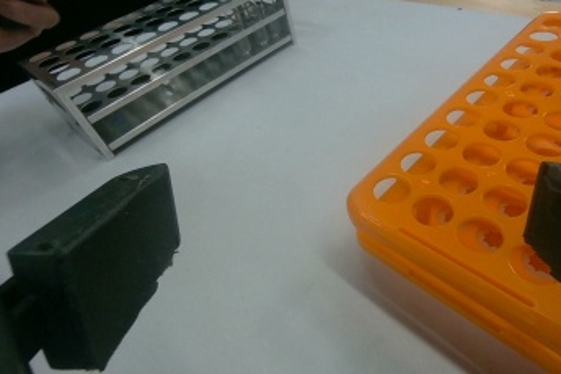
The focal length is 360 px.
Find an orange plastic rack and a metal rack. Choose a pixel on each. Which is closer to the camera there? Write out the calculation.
Orange plastic rack: at (439, 201), depth: about 16.3 cm
Metal rack: at (121, 75), depth: about 30.8 cm
Comparison: 16.3 < 30.8
Closer to the camera: orange plastic rack
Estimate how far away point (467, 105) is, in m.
0.206
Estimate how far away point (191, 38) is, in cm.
34.6
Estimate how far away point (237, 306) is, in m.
0.195
